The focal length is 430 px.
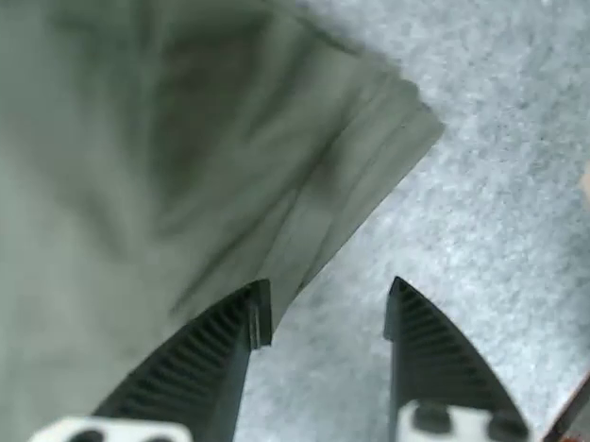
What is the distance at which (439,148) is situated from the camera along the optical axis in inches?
6.28

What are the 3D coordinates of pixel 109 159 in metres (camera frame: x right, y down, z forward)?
(-0.071, -0.024, 0.163)

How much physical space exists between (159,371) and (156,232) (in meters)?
0.091

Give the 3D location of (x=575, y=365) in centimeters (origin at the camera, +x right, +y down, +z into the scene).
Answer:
(12.8, 6.6, 19.5)

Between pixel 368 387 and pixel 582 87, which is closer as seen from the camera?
pixel 582 87

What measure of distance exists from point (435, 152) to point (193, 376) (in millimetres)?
117

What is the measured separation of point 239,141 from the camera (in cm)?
15.9

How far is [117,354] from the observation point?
0.639 feet

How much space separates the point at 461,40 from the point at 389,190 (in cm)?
5.7

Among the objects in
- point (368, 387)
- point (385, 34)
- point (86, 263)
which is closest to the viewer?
point (385, 34)

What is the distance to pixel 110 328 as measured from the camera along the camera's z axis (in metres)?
0.189

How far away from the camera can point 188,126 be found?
158 mm

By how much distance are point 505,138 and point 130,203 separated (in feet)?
0.476

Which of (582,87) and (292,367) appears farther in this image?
(292,367)

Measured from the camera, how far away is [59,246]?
0.577ft

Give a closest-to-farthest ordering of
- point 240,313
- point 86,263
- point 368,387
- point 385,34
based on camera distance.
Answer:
point 240,313, point 385,34, point 86,263, point 368,387

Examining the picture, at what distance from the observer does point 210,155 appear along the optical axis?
16.1 cm

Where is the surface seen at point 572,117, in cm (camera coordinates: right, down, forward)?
(10.0, -3.7, 15.5)

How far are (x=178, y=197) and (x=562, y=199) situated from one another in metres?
0.149

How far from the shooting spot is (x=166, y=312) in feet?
0.611

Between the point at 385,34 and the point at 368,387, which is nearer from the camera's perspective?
the point at 385,34

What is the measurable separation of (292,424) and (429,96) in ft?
0.531

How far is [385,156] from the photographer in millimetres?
161
